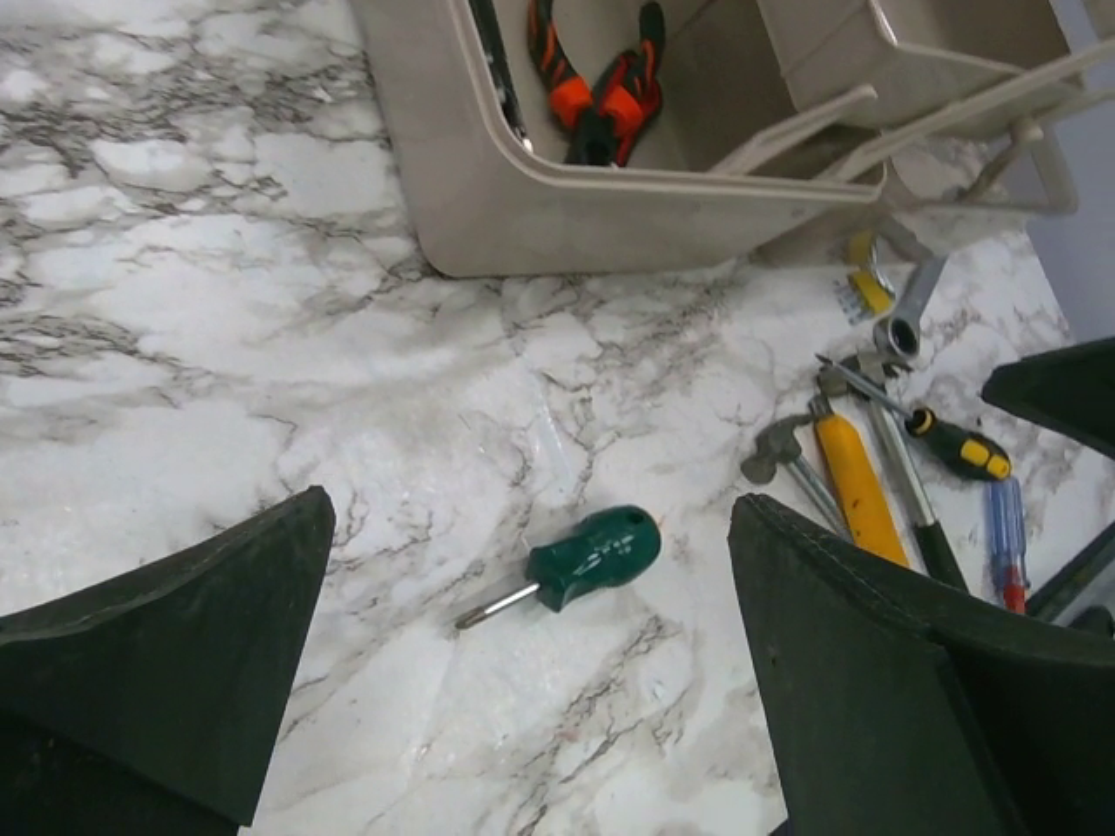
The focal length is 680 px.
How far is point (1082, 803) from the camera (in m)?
0.055
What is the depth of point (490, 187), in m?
0.233
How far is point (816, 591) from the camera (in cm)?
10.0
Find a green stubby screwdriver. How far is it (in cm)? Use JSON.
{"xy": [567, 566], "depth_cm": 28.0}
